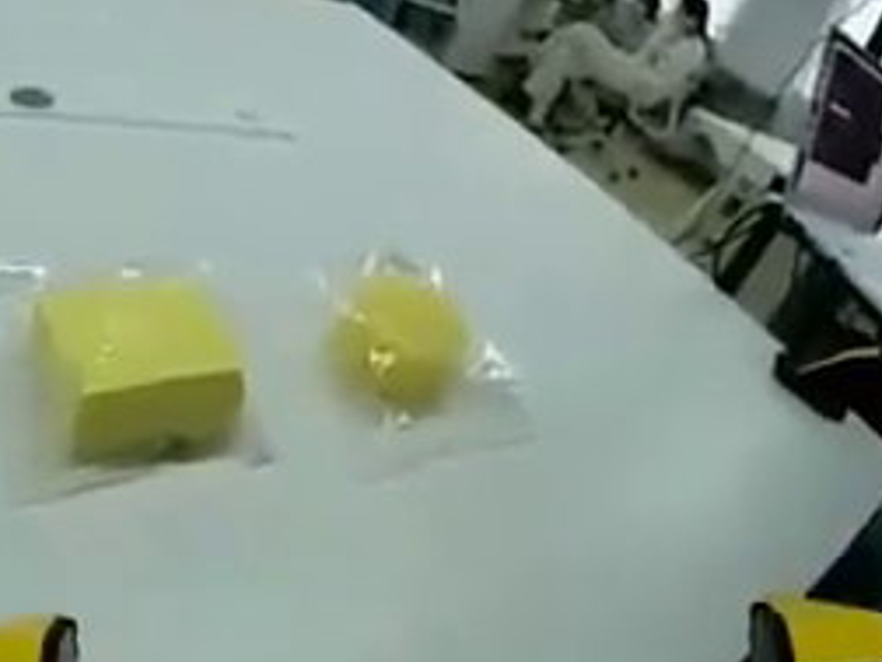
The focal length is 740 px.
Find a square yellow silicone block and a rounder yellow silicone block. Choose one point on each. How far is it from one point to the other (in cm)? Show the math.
Square yellow silicone block: at (138, 369), depth: about 30.4 cm
Rounder yellow silicone block: at (404, 334), depth: about 42.1 cm
Difference across the image: about 11.4 cm
Depth difference = 42.1 - 30.4 = 11.7 cm
Straight-line distance = sqrt(difference across the image^2 + depth difference^2) = sqrt(11.4^2 + 11.7^2) = 16.3 cm
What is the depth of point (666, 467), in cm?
47.9
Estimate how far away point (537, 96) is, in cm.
404.8
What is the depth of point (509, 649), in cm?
30.6
